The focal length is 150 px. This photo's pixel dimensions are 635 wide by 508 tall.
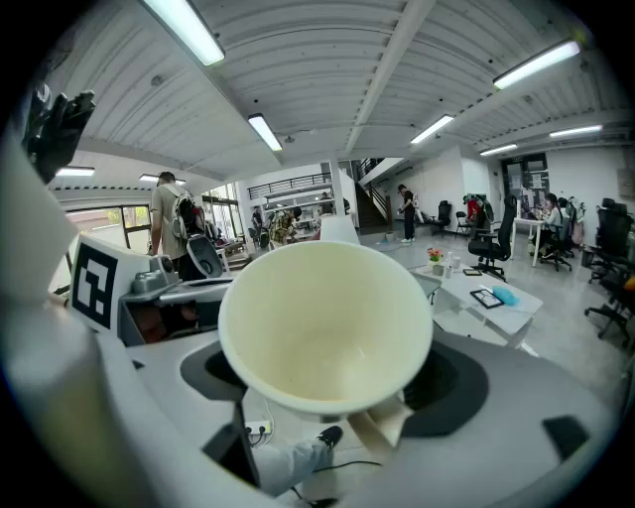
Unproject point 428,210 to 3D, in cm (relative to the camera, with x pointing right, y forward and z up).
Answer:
(380.2, 463.3, 149.3)

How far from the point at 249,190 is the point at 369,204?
509.1cm

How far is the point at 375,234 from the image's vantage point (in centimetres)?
430.8

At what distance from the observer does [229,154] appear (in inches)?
106.43

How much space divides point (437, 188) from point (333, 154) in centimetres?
352.9

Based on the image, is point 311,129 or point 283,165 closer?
point 311,129

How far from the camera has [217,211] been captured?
571.7 centimetres

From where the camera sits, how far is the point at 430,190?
4.337 metres

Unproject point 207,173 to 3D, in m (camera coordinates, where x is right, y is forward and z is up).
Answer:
(-3.012, 3.131, 2.097)

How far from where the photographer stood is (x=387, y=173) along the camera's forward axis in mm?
5709

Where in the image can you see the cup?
[325,326]

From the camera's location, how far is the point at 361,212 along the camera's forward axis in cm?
584.1

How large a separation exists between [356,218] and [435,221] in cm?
283.5

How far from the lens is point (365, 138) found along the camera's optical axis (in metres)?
3.100

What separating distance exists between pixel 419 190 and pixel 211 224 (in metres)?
8.114

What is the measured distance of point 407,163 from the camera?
468.2 cm

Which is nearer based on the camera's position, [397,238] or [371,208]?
[397,238]

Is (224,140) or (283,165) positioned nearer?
(224,140)
